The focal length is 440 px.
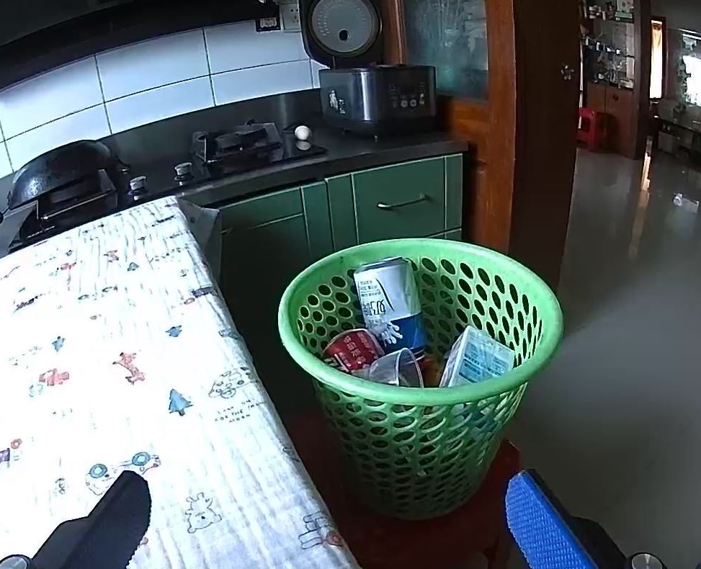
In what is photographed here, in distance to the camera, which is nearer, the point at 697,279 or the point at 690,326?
the point at 690,326

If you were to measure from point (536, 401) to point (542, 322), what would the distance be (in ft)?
3.42

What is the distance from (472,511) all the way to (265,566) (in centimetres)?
37.0

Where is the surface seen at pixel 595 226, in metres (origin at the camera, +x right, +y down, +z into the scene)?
(1.561, -0.419, 2.521)

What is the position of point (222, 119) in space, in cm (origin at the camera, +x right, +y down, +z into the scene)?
(-38.7, -52.7, 128.0)

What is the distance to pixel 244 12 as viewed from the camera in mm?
1125

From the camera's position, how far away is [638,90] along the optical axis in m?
3.91

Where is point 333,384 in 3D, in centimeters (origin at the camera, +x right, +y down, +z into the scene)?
(-1.3, 7.5, 32.8)

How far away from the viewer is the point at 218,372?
0.32m

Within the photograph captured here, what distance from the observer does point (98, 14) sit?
923mm

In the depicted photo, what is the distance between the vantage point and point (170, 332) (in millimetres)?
374

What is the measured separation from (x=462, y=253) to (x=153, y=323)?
346 millimetres

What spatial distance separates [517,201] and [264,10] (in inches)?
36.16

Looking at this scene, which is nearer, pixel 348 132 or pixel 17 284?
pixel 17 284

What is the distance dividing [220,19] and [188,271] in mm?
1017

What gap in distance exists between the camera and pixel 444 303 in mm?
544

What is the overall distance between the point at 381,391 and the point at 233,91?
4.085 ft

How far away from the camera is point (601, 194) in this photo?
3.08m

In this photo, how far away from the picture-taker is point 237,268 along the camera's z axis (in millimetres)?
943

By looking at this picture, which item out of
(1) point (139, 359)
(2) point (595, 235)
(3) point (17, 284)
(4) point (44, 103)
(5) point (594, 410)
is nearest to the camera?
(1) point (139, 359)

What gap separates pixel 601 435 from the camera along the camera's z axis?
3.778 ft

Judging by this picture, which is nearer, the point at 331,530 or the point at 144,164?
the point at 331,530

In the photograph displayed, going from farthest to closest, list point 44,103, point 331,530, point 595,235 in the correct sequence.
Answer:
point 595,235 → point 44,103 → point 331,530
